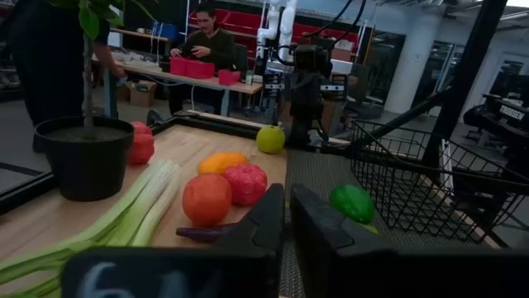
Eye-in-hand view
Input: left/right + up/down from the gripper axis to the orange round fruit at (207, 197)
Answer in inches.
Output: left: 3.5 inches, down: 4.8 inches
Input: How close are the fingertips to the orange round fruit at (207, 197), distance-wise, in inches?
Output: ~10.3 inches
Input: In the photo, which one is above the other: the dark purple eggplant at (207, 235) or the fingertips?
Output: the fingertips
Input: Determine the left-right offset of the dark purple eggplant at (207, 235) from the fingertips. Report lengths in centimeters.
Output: left: 8.7 centimeters
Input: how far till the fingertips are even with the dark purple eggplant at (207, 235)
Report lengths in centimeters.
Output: ~18.9 centimeters
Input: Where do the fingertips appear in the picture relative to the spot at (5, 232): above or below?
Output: above
